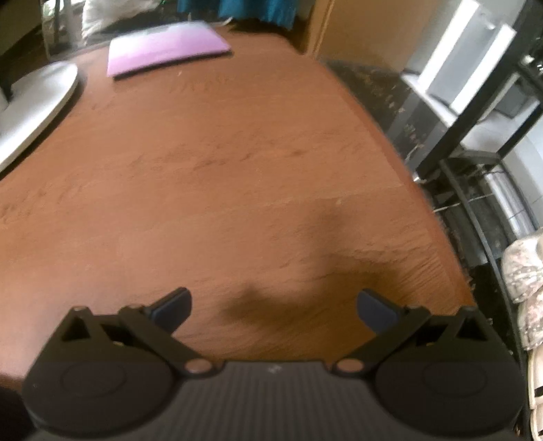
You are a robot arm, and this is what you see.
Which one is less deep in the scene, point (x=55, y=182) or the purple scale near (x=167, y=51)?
Point (x=55, y=182).

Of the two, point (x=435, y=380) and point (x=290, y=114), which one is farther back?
Point (x=290, y=114).

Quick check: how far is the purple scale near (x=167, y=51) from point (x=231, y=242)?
About 44 cm.

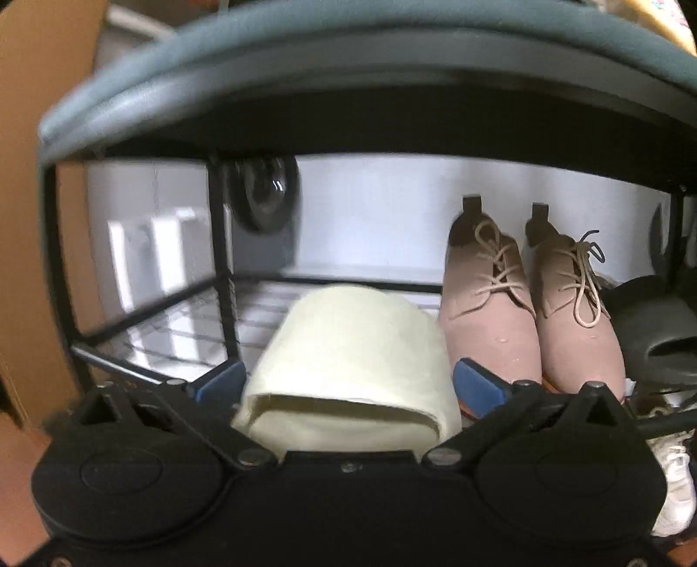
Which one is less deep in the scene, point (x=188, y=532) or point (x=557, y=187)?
Point (x=188, y=532).

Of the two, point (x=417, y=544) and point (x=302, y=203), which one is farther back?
Point (x=302, y=203).

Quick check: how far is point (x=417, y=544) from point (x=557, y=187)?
About 171 cm.

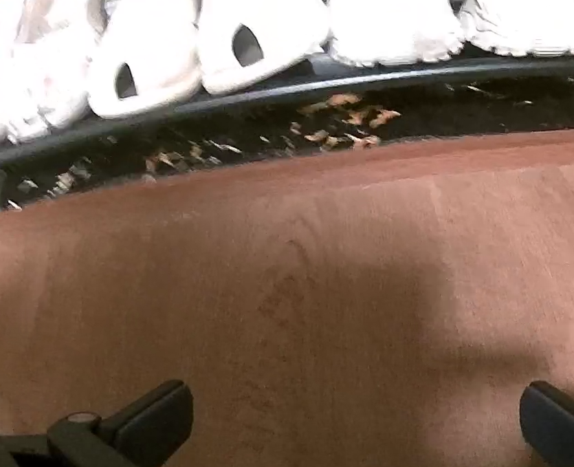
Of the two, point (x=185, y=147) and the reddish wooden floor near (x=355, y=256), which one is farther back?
Point (x=185, y=147).

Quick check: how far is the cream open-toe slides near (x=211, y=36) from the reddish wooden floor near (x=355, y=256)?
About 17 cm.

